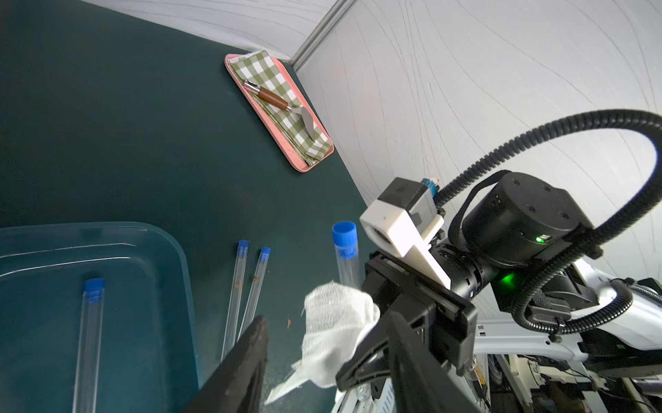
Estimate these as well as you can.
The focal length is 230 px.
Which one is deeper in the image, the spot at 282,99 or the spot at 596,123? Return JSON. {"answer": "spot at 282,99"}
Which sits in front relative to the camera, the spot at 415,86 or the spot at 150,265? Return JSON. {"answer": "spot at 150,265"}
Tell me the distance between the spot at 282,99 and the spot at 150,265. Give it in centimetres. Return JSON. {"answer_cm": 44}
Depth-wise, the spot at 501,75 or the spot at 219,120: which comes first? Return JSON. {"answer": "spot at 219,120"}
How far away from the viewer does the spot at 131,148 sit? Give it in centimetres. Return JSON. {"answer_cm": 32}
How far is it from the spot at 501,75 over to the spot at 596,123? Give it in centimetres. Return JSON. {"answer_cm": 52}
